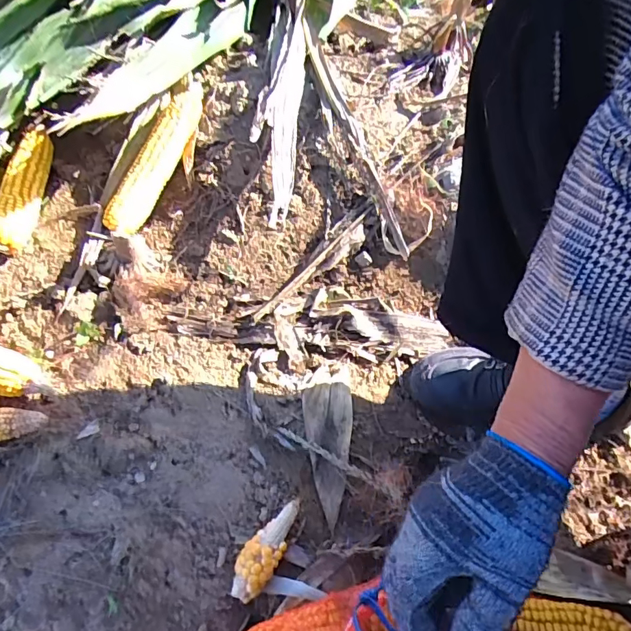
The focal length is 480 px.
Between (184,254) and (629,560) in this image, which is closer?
(629,560)

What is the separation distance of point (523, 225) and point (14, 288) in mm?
603

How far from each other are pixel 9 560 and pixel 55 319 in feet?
0.885

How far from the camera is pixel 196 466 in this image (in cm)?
53.3

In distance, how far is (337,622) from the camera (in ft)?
1.243

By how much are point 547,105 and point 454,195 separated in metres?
0.333

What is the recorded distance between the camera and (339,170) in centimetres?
70.6

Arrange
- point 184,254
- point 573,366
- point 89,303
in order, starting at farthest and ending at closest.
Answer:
point 184,254, point 89,303, point 573,366

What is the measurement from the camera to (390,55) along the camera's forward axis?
859mm

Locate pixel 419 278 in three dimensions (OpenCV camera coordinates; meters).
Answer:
(0.141, -0.050, 0.648)

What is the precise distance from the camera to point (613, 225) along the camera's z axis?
252mm

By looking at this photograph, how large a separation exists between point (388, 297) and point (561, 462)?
375 millimetres

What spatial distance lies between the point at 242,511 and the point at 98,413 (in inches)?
7.97

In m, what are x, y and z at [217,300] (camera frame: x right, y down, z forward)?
(-0.130, -0.020, 0.632)

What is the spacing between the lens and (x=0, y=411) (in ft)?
1.678

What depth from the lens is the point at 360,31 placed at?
80.8 centimetres

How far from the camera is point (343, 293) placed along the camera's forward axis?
0.632 m

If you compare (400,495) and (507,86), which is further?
(400,495)

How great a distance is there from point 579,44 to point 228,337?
1.509 feet

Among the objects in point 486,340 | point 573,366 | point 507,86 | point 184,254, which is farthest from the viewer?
point 184,254

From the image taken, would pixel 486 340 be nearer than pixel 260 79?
Yes

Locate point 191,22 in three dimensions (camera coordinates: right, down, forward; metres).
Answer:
(-0.180, -0.425, 0.694)

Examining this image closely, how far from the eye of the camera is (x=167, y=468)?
0.531 metres
